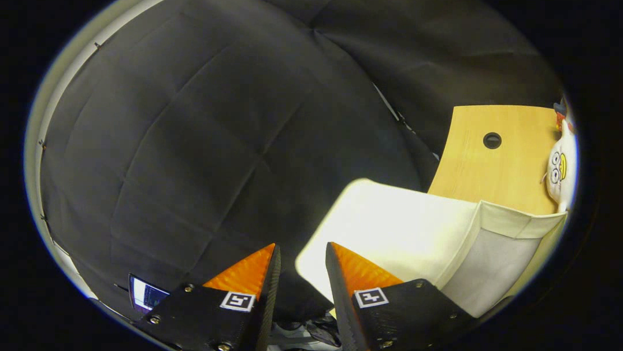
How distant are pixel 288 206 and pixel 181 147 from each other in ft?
1.342

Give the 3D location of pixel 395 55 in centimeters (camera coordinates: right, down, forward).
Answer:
(29.9, -46.8, 48.0)

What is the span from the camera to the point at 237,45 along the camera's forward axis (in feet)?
1.489

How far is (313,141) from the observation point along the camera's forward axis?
2.060 feet

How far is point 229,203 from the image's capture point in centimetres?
55.5

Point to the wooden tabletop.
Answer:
(503, 168)

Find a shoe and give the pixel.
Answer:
[301,337]

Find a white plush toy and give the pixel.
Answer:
(560, 168)

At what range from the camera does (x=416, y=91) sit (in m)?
0.588

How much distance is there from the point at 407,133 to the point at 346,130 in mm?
364

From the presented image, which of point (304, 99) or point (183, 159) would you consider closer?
point (183, 159)

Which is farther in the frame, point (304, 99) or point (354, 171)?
point (354, 171)

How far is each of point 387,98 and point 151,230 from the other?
112.0 cm

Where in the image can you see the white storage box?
[416, 237]

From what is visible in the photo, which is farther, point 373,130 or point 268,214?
point 373,130

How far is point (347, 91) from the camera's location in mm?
640

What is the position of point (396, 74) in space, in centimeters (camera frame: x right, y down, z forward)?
(33.3, -43.7, 57.3)

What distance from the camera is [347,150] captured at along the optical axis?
681mm

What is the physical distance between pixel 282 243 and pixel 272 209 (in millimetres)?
162

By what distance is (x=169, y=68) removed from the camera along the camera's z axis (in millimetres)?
370

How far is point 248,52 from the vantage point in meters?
0.477
